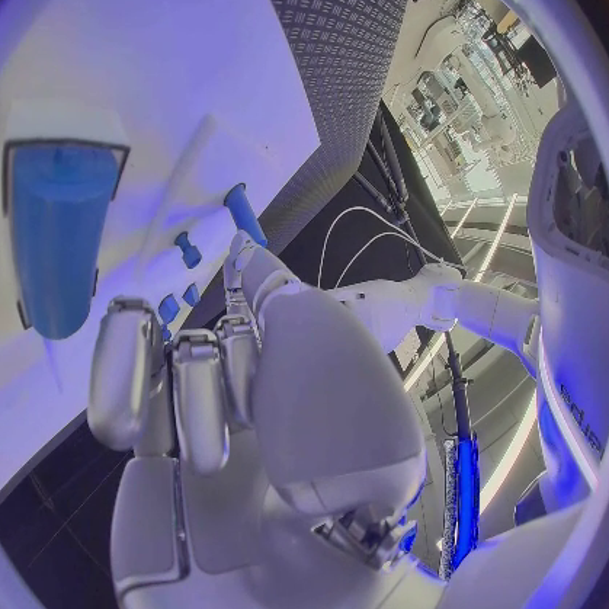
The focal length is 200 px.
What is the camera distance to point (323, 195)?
1.524ft

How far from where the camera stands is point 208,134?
0.079 m

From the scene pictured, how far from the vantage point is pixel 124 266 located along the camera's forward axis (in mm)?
89

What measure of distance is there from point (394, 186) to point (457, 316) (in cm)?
41.1

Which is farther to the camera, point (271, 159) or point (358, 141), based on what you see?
point (358, 141)

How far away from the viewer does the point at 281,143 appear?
0.143 meters

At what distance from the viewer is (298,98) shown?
0.365 ft

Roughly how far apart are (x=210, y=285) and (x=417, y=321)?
40.8 centimetres

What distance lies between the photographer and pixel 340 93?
14.1cm

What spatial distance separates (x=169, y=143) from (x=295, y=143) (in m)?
0.129

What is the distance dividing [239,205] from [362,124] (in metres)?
0.234

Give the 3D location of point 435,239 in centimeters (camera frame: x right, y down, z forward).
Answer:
(98.9, -38.9, 127.6)

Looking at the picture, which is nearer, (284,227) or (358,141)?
(358,141)

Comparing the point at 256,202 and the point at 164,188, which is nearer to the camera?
the point at 164,188

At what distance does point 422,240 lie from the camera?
4.083 feet

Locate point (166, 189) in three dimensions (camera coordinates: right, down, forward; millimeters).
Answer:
(-71, -49, 80)

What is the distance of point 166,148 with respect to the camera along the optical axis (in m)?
0.064

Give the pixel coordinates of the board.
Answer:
[143,64]
